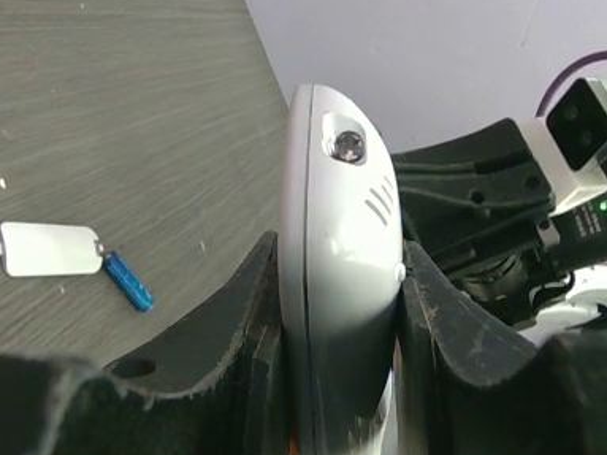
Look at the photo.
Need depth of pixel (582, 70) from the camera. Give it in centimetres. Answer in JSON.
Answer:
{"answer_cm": 74.5}
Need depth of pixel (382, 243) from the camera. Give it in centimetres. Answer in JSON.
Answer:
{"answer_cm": 9.3}
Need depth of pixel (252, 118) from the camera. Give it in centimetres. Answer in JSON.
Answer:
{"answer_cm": 67.2}
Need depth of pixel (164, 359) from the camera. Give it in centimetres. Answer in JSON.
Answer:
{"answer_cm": 7.9}
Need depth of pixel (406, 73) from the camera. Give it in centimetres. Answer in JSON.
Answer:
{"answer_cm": 78.3}
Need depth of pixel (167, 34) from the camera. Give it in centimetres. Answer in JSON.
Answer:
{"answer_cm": 54.2}
